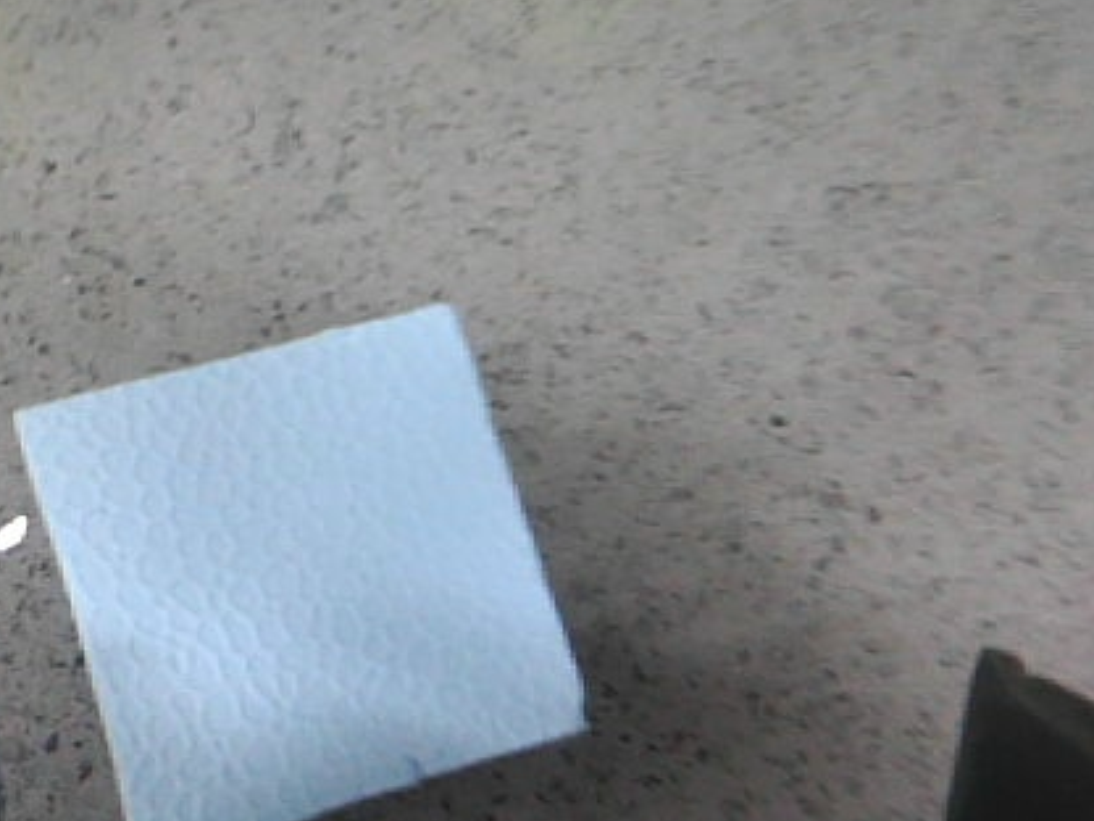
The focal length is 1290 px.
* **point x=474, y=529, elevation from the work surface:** 0.06 metres
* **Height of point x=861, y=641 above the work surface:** 0.00 metres
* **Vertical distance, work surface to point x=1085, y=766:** 0.15 metres
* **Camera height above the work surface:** 0.22 metres
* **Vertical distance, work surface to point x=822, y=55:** 0.00 metres
